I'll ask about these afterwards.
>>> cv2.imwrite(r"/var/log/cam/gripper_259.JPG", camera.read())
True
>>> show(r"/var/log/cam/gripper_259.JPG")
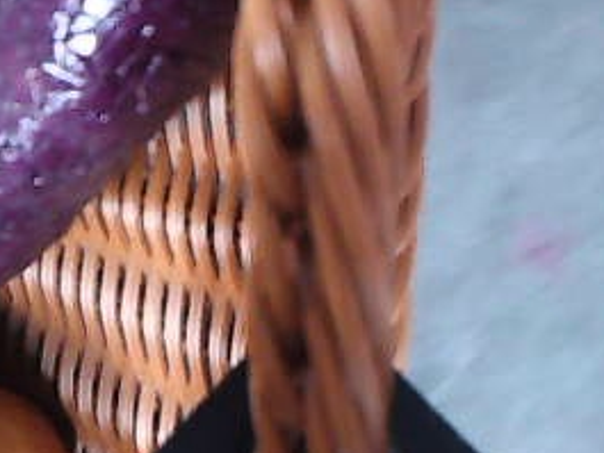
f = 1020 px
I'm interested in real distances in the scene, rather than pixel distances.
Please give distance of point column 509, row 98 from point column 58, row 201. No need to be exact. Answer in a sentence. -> Point column 509, row 98 and point column 58, row 201 are 100 mm apart.
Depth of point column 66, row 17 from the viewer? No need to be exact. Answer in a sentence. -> The camera sees point column 66, row 17 at a depth of 118 mm.
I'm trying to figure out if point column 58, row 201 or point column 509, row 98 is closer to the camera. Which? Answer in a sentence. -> Depth-wise, of point column 58, row 201 and point column 509, row 98, the nearer is point column 58, row 201.
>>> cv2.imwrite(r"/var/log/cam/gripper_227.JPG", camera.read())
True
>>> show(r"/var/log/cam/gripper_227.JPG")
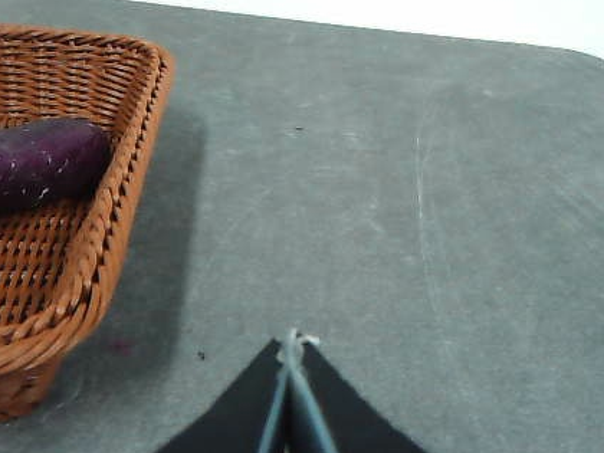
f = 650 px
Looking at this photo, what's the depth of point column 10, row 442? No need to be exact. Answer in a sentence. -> The depth at point column 10, row 442 is 241 mm.
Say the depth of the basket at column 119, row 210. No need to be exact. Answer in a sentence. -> The basket at column 119, row 210 lies at roughly 265 mm from the camera.
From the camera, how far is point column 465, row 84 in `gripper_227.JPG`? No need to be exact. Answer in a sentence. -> Point column 465, row 84 in `gripper_227.JPG` sits 626 mm from the camera.
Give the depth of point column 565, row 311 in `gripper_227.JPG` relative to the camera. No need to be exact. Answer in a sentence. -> The camera is separated from point column 565, row 311 in `gripper_227.JPG` by 352 mm.
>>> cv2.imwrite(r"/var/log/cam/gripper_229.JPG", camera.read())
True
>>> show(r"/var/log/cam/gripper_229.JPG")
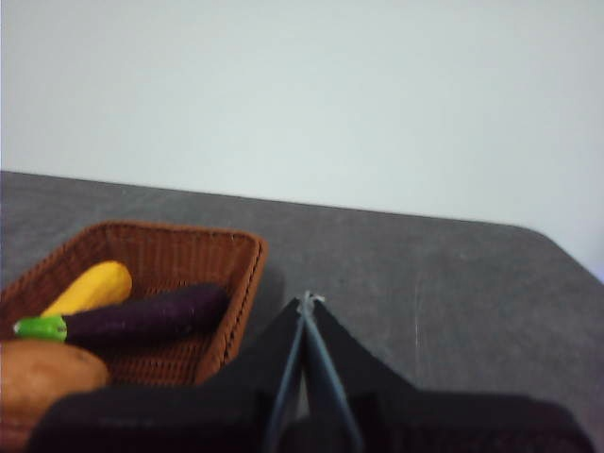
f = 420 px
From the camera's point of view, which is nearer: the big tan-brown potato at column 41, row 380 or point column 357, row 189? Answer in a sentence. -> The big tan-brown potato at column 41, row 380 and point column 357, row 189 differ in depth, and the closer of them is the big tan-brown potato at column 41, row 380.
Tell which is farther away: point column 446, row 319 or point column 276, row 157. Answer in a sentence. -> From the camera's viewpoint, the farther of point column 446, row 319 and point column 276, row 157 is point column 276, row 157.
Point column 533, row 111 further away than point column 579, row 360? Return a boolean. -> True
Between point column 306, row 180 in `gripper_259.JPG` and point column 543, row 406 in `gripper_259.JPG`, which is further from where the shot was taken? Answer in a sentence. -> Comparing point column 543, row 406 in `gripper_259.JPG` with point column 306, row 180 in `gripper_259.JPG`, the object at greater depth is point column 543, row 406 in `gripper_259.JPG`.
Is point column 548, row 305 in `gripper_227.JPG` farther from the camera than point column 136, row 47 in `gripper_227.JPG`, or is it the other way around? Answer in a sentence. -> Of the two, point column 548, row 305 in `gripper_227.JPG` and point column 136, row 47 in `gripper_227.JPG`, the farther is point column 136, row 47 in `gripper_227.JPG`.
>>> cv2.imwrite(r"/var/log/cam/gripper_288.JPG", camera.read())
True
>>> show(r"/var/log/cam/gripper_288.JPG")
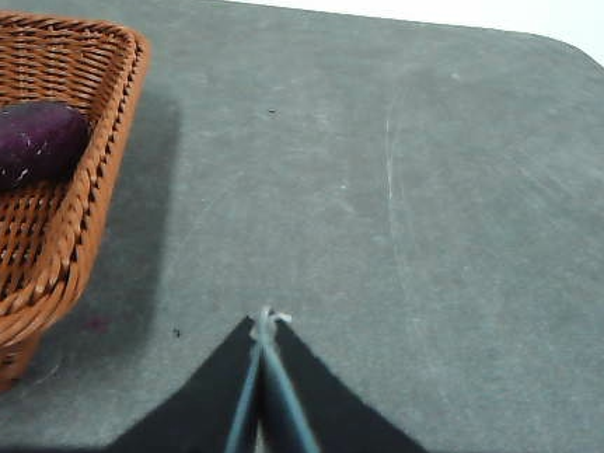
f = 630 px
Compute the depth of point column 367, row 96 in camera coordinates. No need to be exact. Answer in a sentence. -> The camera is separated from point column 367, row 96 by 547 mm.
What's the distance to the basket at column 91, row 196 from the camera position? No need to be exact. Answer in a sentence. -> The depth of the basket at column 91, row 196 is 261 mm.
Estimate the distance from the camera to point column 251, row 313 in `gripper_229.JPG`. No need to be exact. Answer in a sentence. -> From where the picture was taken, point column 251, row 313 in `gripper_229.JPG` is about 453 mm away.
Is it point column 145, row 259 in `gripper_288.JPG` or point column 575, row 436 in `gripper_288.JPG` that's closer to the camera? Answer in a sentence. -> When point column 145, row 259 in `gripper_288.JPG` and point column 575, row 436 in `gripper_288.JPG` are compared by distance to the camera, the closer is point column 575, row 436 in `gripper_288.JPG`.
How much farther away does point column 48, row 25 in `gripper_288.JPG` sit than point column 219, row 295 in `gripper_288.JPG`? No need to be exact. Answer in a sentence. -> The distance from the camera to point column 48, row 25 in `gripper_288.JPG` exceeds that to point column 219, row 295 in `gripper_288.JPG` by 86 mm.
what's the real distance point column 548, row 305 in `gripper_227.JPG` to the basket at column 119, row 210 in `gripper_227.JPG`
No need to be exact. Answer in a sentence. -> The distance from point column 548, row 305 in `gripper_227.JPG` to the basket at column 119, row 210 in `gripper_227.JPG` is 231 mm.
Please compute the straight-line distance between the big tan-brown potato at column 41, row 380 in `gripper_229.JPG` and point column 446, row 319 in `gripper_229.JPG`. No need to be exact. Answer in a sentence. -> The 3D distance between the big tan-brown potato at column 41, row 380 in `gripper_229.JPG` and point column 446, row 319 in `gripper_229.JPG` comes to 387 mm.
